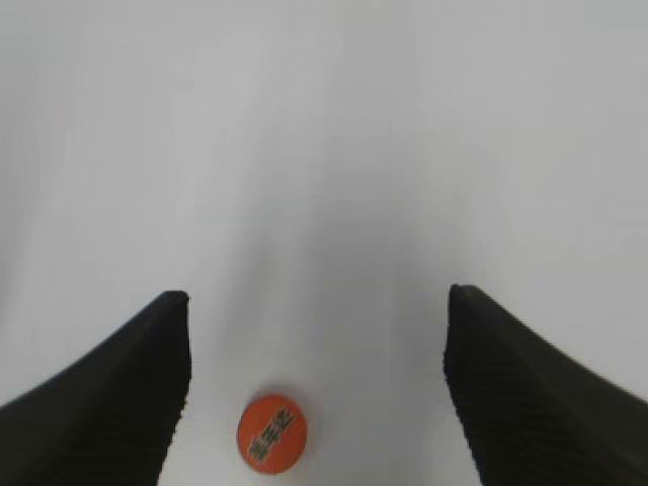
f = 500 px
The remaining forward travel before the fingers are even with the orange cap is 49 millimeters.
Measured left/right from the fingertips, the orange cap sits 20 millimeters to the left.
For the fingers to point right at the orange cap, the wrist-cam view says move down.
